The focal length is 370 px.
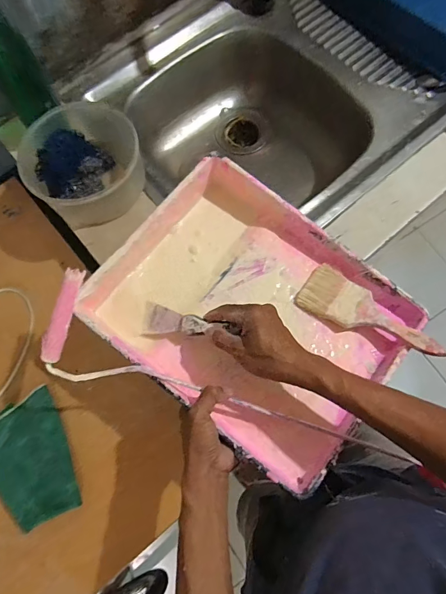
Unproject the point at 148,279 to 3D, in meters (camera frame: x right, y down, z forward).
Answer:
(-0.101, -0.023, 0.506)

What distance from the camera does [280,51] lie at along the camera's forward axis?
0.706m

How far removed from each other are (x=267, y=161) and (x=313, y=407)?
564mm

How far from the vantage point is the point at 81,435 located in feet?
1.878

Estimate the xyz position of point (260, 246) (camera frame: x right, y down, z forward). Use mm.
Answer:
(52, -70, 519)

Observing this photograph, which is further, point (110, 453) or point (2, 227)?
point (2, 227)

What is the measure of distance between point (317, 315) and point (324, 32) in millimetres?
547

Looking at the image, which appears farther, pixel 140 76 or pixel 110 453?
pixel 140 76

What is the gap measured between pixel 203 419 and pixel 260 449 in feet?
0.315

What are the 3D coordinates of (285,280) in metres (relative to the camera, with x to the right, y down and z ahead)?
(0.084, -0.022, 0.505)

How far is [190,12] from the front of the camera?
717 mm

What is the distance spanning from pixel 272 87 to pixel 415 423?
707 mm

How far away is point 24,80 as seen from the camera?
1.772 feet

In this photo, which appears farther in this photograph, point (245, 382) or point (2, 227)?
point (2, 227)

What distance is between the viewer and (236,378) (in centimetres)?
46.2

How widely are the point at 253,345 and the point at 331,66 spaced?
1.815ft

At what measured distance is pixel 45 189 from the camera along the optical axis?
56.8 cm

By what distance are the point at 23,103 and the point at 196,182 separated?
0.303 m

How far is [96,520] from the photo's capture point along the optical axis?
21.31 inches

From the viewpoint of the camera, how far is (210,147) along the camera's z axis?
0.811m

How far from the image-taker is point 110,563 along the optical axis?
531 mm

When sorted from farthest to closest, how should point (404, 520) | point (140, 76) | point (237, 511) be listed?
1. point (237, 511)
2. point (140, 76)
3. point (404, 520)

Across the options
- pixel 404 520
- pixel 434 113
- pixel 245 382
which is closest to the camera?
pixel 404 520
